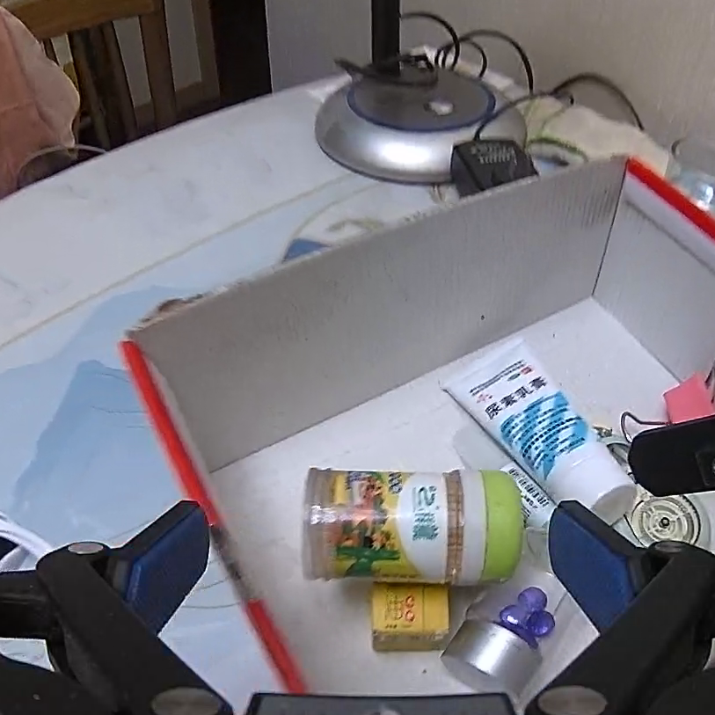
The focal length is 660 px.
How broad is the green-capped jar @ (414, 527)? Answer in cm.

4.3 centimetres

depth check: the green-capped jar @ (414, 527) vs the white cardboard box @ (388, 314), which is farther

the white cardboard box

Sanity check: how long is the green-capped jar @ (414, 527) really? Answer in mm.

83 millimetres

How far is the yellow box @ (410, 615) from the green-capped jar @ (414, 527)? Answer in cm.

4.6 centimetres

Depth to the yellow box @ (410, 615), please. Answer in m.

0.252 metres

